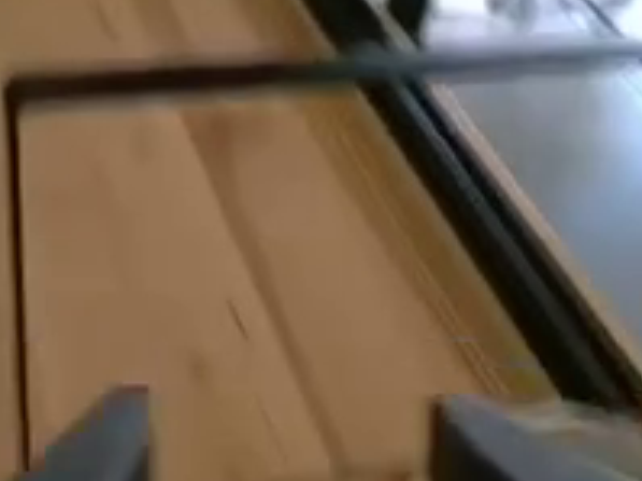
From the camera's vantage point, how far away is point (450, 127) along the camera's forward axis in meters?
0.49

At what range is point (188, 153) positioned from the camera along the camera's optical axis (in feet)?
1.53

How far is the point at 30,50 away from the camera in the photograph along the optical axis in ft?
1.65

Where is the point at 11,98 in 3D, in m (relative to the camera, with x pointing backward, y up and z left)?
(-0.468, 0.065, 0.142)

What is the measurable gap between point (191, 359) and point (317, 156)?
0.14 meters

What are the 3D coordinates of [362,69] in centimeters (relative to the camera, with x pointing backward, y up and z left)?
(-52.6, 8.5, -1.9)

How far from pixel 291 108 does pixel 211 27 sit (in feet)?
0.26

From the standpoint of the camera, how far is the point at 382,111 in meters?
0.51

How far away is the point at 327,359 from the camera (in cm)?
39.0

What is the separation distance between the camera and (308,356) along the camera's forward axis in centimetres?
38.9

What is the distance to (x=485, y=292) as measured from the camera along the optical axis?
1.422ft

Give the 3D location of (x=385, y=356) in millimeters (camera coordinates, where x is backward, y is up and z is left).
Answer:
(-396, -44, -23)

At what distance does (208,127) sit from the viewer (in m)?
0.48

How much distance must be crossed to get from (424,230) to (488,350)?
69 millimetres

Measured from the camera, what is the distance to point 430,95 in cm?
50.8
